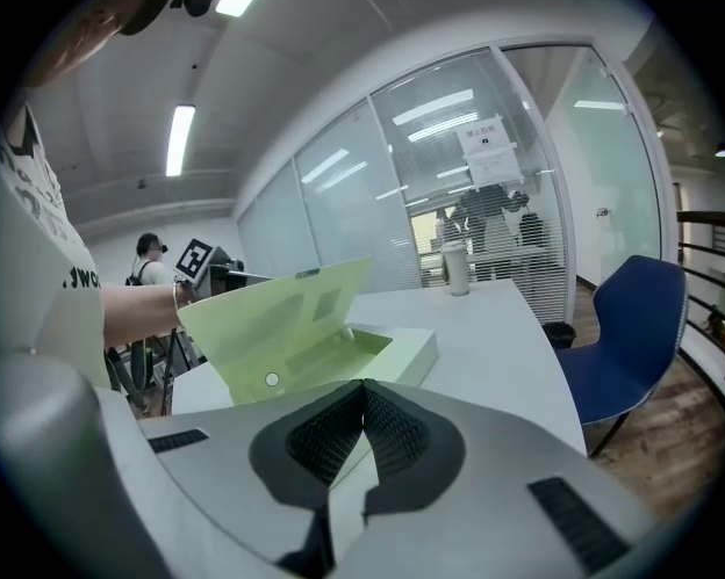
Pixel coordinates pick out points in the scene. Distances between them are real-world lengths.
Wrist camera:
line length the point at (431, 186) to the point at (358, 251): 82 centimetres
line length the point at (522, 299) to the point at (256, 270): 354 centimetres
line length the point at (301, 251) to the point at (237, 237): 215 centimetres
